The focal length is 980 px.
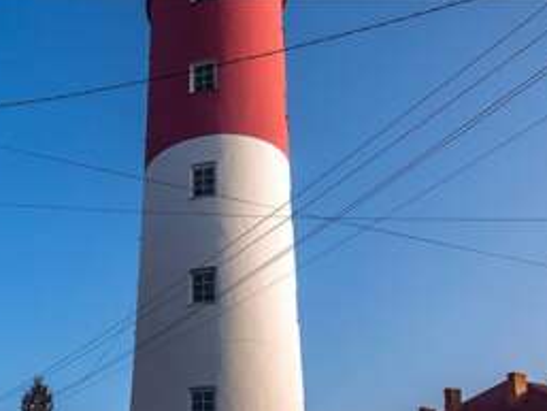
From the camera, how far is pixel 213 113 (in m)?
27.5

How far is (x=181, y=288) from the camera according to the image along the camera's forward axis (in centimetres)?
2649

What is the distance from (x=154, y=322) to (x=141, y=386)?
176cm

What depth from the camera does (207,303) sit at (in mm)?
26137

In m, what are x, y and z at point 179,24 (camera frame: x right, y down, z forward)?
(-2.78, -5.35, 28.88)

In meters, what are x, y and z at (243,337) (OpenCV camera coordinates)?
(-0.81, 3.47, 25.89)

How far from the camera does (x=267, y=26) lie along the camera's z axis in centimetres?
2911

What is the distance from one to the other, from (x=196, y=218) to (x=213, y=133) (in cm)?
245

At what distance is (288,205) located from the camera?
92.1ft

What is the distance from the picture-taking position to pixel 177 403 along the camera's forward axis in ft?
84.1

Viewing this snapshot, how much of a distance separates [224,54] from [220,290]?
6.80 meters

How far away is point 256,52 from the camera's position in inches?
1115

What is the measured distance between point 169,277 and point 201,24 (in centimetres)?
747

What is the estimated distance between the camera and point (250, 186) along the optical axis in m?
27.1

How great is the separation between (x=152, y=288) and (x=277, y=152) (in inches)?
209

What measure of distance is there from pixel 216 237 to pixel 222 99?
3.99 m

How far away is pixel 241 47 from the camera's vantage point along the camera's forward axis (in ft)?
92.1

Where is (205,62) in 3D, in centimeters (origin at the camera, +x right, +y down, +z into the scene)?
(-196, -407, 2798)
